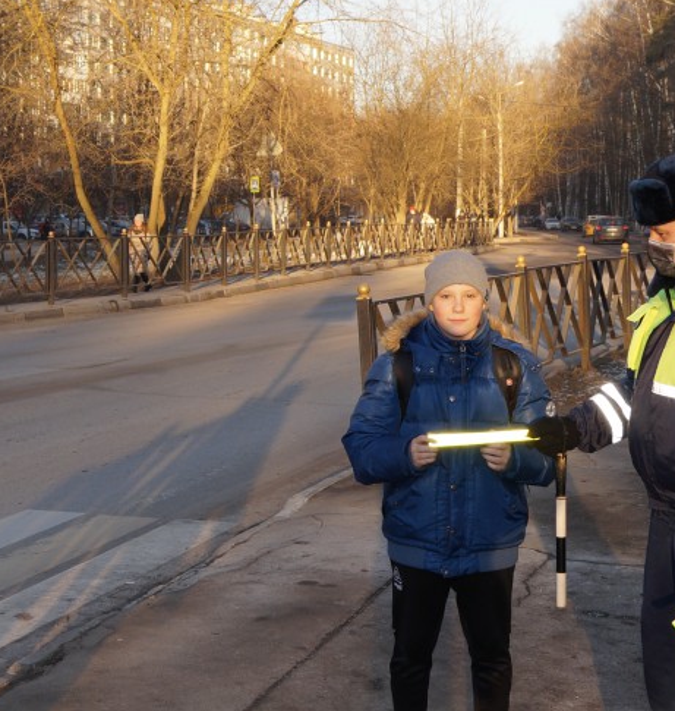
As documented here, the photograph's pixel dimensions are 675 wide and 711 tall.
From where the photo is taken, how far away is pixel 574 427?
3522mm

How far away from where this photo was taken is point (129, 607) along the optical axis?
559cm

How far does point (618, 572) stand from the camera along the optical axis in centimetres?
597

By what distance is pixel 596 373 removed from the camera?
13270 mm

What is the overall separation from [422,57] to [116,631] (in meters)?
49.0

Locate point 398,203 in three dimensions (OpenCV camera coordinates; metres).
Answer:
(2.59, -6.44, 54.38)

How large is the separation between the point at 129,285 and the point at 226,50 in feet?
17.9

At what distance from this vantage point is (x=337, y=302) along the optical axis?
24.8 meters

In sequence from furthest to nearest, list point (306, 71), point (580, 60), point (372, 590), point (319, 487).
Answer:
1. point (580, 60)
2. point (306, 71)
3. point (319, 487)
4. point (372, 590)

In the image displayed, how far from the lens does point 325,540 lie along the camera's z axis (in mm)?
6609

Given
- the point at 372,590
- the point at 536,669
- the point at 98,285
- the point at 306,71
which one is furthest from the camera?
the point at 306,71

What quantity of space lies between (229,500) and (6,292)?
1677 cm

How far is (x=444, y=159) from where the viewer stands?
54654 mm

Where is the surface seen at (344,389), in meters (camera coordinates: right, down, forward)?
(0.07, 0.33, 12.88)

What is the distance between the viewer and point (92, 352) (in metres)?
16.2

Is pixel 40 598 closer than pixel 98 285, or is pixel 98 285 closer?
pixel 40 598

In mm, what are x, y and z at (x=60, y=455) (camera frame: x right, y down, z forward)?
(-2003, 720, 9262)

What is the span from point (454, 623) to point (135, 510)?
2949 millimetres

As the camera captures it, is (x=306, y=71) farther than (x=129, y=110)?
Yes

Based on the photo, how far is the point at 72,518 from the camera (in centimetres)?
745

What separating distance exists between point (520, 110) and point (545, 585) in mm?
63039

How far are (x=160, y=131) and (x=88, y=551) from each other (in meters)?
22.2

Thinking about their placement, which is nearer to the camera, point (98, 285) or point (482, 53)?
point (98, 285)
